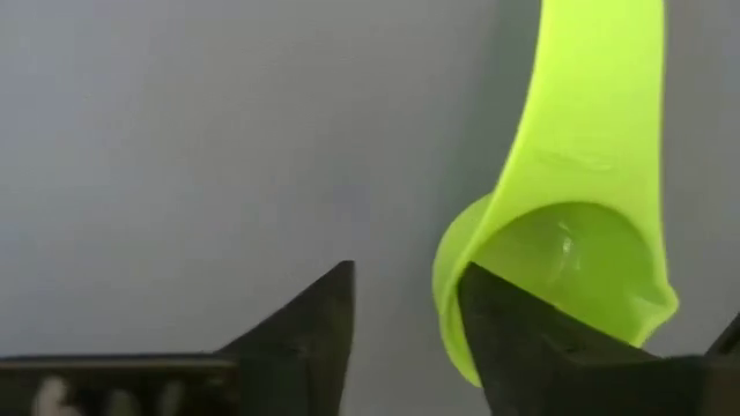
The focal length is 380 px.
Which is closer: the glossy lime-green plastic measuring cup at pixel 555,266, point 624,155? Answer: Point 624,155
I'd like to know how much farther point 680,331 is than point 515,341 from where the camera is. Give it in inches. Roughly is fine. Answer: 4 inches
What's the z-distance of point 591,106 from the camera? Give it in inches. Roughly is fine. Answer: 3 inches
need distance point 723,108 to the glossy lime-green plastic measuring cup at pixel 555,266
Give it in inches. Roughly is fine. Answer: 4 inches
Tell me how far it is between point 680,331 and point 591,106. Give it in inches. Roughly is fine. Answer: 6 inches
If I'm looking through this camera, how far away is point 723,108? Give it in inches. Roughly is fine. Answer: 5 inches
